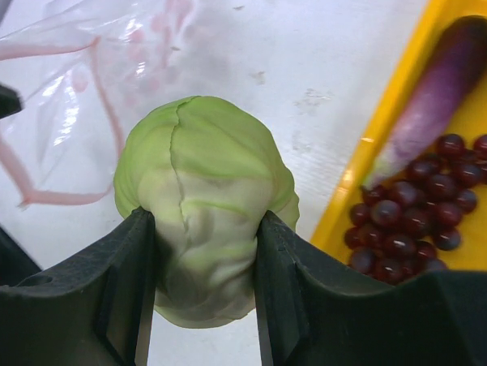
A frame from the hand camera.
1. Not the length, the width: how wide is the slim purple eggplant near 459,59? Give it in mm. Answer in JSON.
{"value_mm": 32}
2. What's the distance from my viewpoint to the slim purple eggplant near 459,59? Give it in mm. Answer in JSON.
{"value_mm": 266}
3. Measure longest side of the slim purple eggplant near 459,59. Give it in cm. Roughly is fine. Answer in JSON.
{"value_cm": 14}
